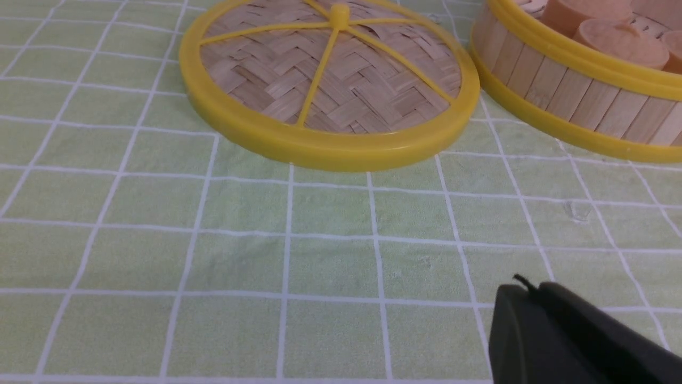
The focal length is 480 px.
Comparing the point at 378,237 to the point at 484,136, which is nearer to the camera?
the point at 378,237

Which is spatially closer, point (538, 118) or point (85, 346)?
point (85, 346)

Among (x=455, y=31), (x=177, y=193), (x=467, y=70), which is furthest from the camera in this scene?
(x=455, y=31)

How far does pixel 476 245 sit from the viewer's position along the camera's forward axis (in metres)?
0.270

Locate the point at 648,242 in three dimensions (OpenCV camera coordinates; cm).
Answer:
(18.4, 2.7, 29.2)

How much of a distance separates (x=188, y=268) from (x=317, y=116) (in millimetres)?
124

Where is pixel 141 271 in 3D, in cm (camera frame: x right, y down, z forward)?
(-9.5, 3.5, 22.9)

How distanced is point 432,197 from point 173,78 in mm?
199

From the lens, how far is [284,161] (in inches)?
11.60

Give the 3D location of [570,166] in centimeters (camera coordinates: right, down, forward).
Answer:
(15.6, -2.2, 33.3)

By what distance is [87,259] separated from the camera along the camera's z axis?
0.752 ft

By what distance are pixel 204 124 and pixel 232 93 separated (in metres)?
0.027

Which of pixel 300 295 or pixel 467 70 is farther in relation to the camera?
pixel 467 70

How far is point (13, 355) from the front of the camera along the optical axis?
19.4cm

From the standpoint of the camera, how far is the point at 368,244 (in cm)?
25.9

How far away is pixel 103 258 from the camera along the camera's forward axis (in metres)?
0.231

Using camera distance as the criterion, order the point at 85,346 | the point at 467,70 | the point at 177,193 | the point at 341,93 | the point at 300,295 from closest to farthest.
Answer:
the point at 85,346 → the point at 300,295 → the point at 177,193 → the point at 341,93 → the point at 467,70

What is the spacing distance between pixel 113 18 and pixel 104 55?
0.053 m

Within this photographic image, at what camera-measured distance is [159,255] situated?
0.775 feet

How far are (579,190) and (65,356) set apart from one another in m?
0.301

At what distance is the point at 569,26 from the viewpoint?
35.2 centimetres

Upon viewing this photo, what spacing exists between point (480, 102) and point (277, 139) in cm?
17.5

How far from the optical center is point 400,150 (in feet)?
0.982
